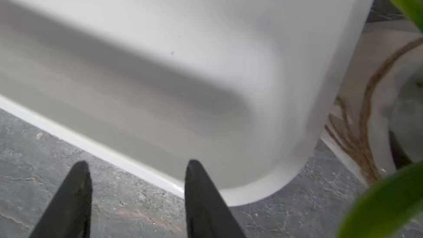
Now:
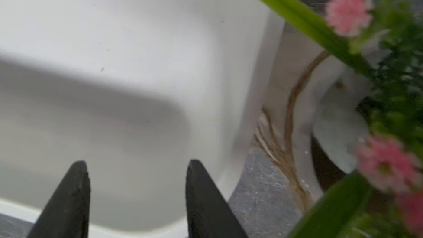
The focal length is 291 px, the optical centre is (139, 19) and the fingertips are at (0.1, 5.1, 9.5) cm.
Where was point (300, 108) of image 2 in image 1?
[380, 93]
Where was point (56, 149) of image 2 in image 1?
[130, 114]
